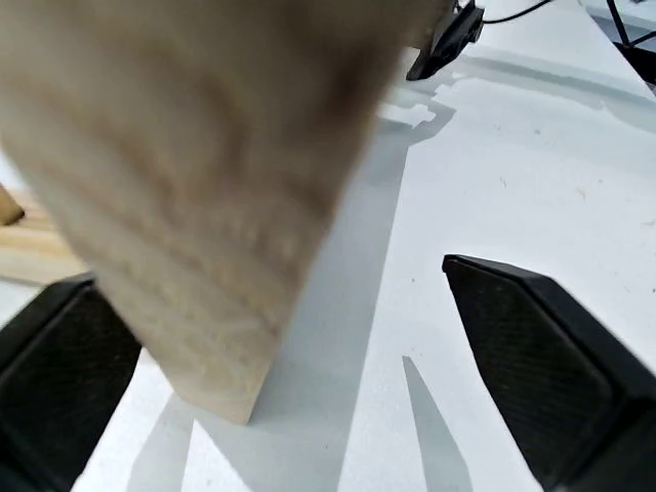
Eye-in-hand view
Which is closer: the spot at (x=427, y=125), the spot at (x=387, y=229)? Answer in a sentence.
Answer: Of the spot at (x=427, y=125) and the spot at (x=387, y=229), the camera is closer to the spot at (x=387, y=229).
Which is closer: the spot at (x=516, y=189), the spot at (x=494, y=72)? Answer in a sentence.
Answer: Of the spot at (x=516, y=189) and the spot at (x=494, y=72), the camera is closer to the spot at (x=516, y=189).
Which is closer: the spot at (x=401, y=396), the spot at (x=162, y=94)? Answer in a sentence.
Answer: Of the spot at (x=401, y=396) and the spot at (x=162, y=94), the camera is closer to the spot at (x=162, y=94).
